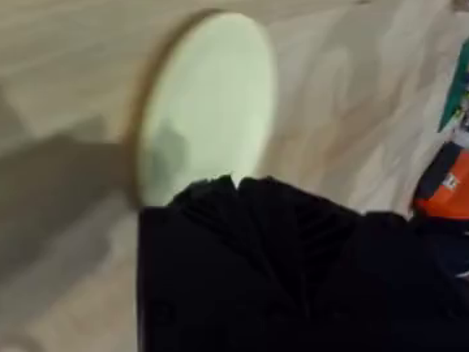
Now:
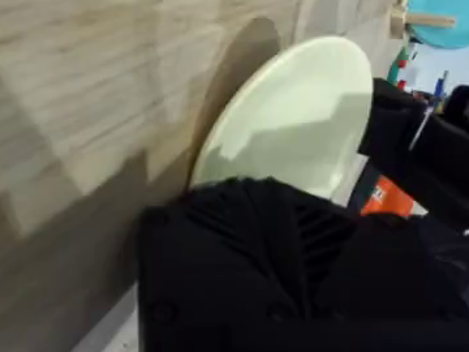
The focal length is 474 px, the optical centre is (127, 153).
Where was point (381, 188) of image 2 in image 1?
[454, 175]
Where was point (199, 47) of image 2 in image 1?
[143, 2]
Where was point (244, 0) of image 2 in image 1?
out of view
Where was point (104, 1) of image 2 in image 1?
out of view
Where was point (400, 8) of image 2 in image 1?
out of view
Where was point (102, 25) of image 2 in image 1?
out of view
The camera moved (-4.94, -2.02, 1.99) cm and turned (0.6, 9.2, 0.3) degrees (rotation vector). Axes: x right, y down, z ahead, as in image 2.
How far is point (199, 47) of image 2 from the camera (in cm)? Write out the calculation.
Match in image 1: (143, 2)
Lens distortion: small
Corrected for the turn = (143, 2) rotated by (-0.6, -9.2, -0.3) degrees = (66, 6)
Parallax in x = 66 - 199 = -133 px
Pixels from centre = 66 - 127 = -61 px
Depth = (focal length · move right - pixels from centre · move ahead) / parallax = (474 · (-4.94) - (-61) · 1.99) / (-133) = (-2341.56 - (-121.39)) / (-133) = -2220.17 / (-133) = 16.7 cm
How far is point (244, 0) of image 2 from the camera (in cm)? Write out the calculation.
Match in image 1: out of view, so can't triangulate
Depth by eye ≈ 18.6 cm
